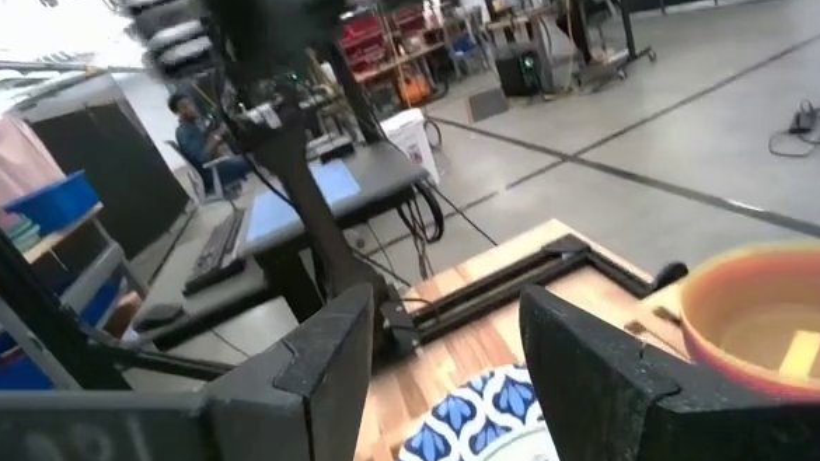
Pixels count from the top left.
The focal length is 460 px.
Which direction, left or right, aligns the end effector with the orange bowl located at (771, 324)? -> Right
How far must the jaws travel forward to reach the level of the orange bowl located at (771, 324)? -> 165 mm
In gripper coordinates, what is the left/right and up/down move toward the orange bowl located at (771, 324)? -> 234 mm right, 111 mm down
